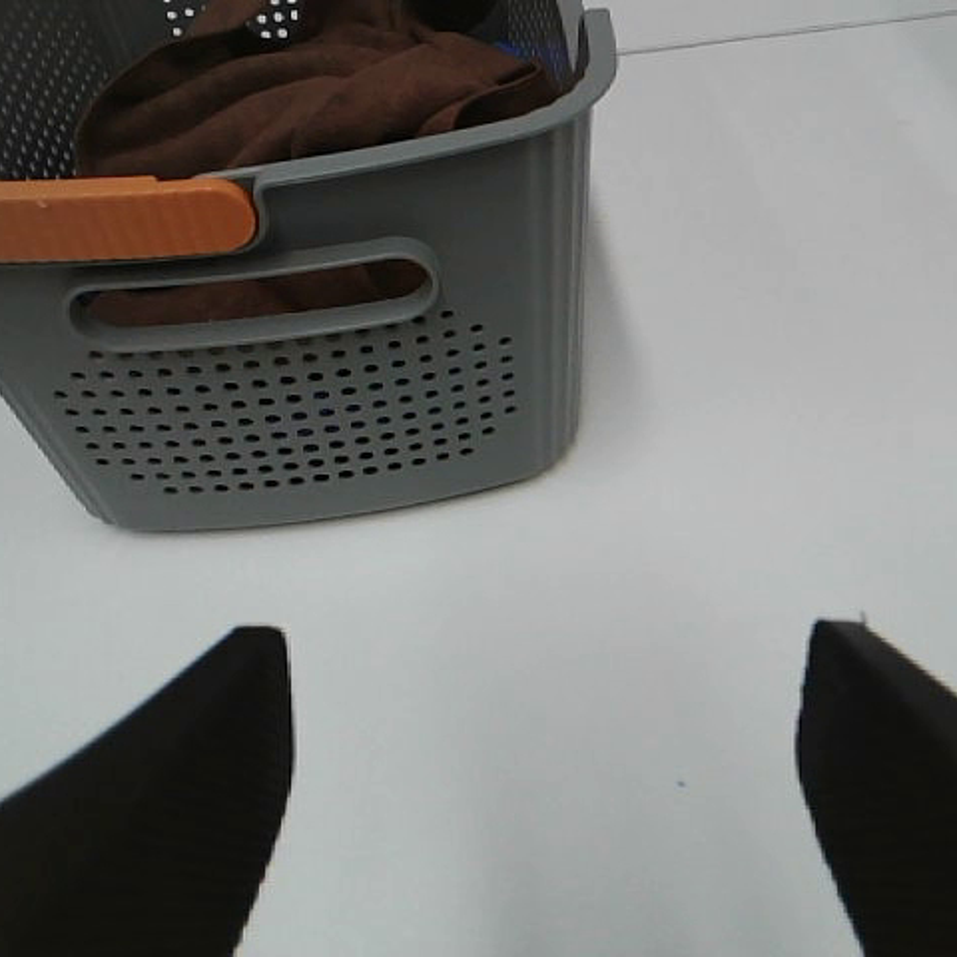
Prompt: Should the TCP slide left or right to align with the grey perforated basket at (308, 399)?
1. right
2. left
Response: 2

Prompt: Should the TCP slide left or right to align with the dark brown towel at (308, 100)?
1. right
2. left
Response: 2

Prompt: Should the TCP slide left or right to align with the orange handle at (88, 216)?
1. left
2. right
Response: 1

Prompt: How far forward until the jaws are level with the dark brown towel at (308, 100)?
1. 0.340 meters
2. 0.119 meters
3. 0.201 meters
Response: 1

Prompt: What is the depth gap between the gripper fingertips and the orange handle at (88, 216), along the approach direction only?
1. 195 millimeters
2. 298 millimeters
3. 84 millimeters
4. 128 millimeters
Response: 1

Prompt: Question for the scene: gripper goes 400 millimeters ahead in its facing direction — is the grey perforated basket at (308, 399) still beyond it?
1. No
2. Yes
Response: 1

